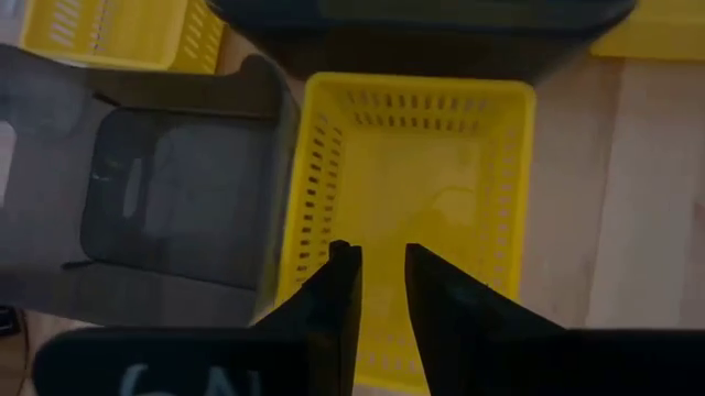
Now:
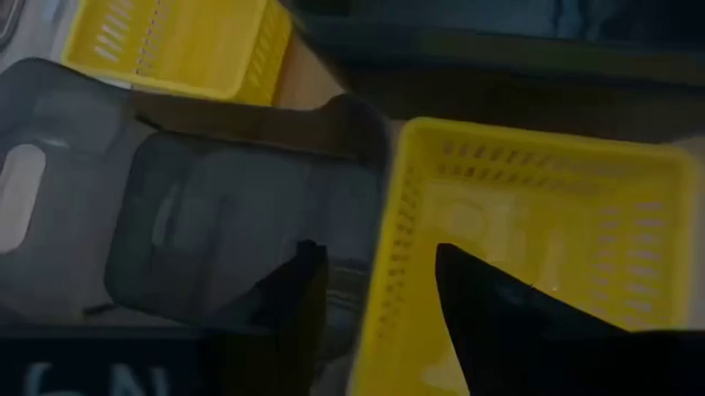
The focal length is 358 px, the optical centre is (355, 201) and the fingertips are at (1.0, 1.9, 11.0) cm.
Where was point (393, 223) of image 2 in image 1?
[307, 174]
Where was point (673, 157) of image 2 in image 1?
[519, 90]
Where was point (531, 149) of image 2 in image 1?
[415, 92]
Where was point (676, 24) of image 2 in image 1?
out of view
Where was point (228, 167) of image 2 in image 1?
[178, 136]
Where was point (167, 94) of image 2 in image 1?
[111, 69]
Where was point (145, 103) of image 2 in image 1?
[100, 81]
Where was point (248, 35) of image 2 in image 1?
[178, 10]
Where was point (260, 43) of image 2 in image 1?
[191, 19]
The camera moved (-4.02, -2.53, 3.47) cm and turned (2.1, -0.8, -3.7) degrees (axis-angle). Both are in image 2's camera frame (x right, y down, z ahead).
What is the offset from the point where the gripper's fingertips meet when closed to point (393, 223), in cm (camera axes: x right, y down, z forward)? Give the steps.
In image 1: (307, 174)
Lens distortion: small
Without the rotation = (307, 174) rotated by (-2.1, 0.8, 3.7) degrees = (314, 184)
Disparity in x = 314 − 393 = -79 px
Pixels from centre = 314 − 355 = -41 px
Depth = (focal length × move right − pixels from centre × move ahead) / disparity = (358 × (-4.02) − (-41) × 3.47) / (-79) = (-1439.16 − (-142.27)) / (-79) = -1296.89 / (-79) = 16.4 cm
Right of the camera = (x − centre x) × depth / focal length = (393 − 355) × 16.4 / 358 = 1.7 cm
Down from the camera = (y − centre y) × depth / focal length = (223 − 201) × 16.4 / 358 = 1.0 cm
Offset = (right, down, depth) − fingertips = (1.7, 1.0, 16.4) − (1.0, 1.9, 11.0) = (0.7, -0.9, 5.4) cm
Would the fingertips close on that exact spot? no
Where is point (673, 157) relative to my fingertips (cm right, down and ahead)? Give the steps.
In image 1: (519, 90)
Lens distortion: small
Without the rotation = (519, 90) rotated by (-2.1, 0.8, 3.7) degrees = (530, 114)
Disparity in x = 530 − 673 = -143 px
Pixels from centre = 530 − 355 = 175 px
Depth = (focal length × move right − pixels from centre × move ahead) / disparity = (358 × (-4.02) − 175 × 3.47) / (-143) = (-1439.16 − 607.25) / (-143) = -2046.41 / (-143) = 14.3 cm
Right of the camera ≈ 12.9 cm
Down from the camera ≈ -1.8 cm
Offset = (right, down, depth) − fingertips = (12.9, -1.8, 14.3) − (1.0, 1.9, 11.0) = (11.9, -3.7, 3.3) cm
Would the fingertips close on that exact spot? no
